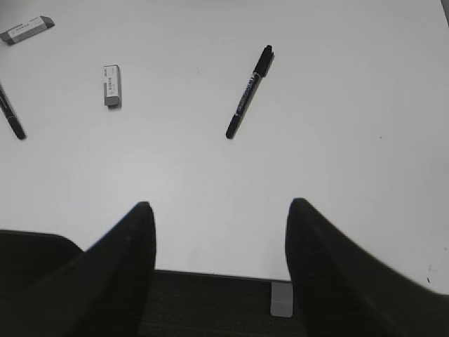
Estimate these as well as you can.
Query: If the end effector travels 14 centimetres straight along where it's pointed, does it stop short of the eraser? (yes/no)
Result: yes
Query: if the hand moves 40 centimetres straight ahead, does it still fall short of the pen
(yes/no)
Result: no
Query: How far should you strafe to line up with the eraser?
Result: 11.9 centimetres left
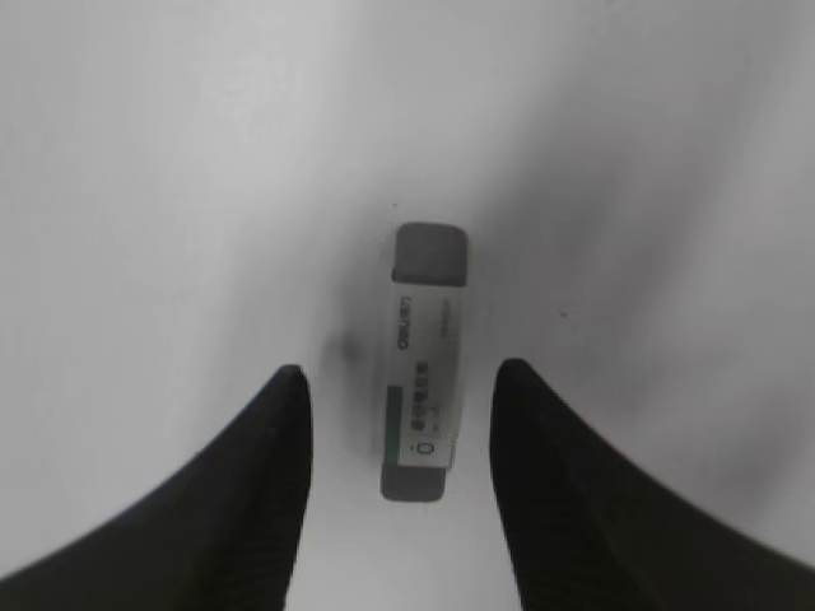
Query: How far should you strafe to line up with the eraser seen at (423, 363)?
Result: 0.4 centimetres right
